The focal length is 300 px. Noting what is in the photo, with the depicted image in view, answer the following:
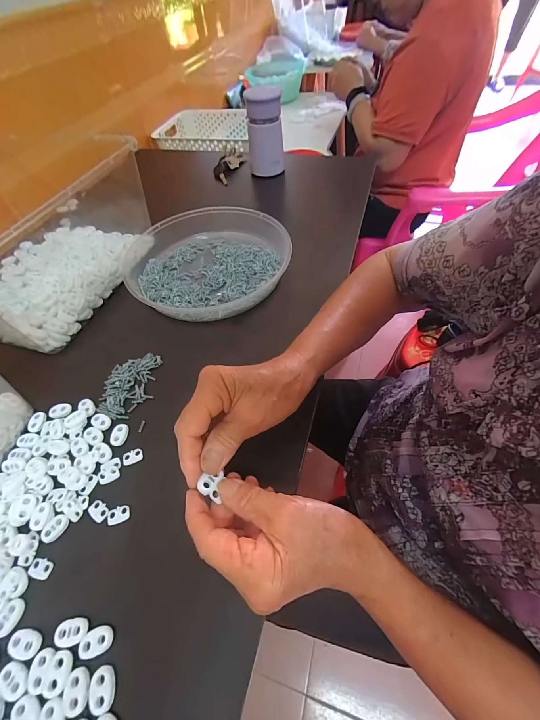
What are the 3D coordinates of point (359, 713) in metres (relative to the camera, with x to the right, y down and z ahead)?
(0.218, 0.857, 0.723)

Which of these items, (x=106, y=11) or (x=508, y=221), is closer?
(x=508, y=221)

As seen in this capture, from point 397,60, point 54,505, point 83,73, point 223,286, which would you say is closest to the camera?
point 54,505

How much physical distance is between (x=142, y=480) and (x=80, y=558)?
2.82 inches

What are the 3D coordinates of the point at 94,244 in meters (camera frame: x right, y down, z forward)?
(-0.285, -0.187, 0.484)

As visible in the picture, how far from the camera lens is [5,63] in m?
0.524

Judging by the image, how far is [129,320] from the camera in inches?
16.20

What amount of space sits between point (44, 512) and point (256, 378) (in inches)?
8.99

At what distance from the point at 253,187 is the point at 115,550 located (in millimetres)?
691

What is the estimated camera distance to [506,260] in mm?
218

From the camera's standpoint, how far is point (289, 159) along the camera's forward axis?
0.637 metres

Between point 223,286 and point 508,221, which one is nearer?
point 508,221

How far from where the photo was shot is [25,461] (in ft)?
0.960

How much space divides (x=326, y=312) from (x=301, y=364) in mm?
78

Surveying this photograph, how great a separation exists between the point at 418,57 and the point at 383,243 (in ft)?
1.435

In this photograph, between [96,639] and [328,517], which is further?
[96,639]

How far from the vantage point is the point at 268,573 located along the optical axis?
0.549ft

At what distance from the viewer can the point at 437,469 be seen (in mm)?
265

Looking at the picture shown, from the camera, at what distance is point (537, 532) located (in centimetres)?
19.6

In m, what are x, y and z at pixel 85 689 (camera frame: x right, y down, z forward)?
(-0.123, 0.219, 0.198)

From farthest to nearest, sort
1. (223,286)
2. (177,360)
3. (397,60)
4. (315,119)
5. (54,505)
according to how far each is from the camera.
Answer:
1. (315,119)
2. (397,60)
3. (223,286)
4. (177,360)
5. (54,505)

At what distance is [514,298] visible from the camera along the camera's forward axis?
8.68 inches

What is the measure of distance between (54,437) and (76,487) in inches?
2.52
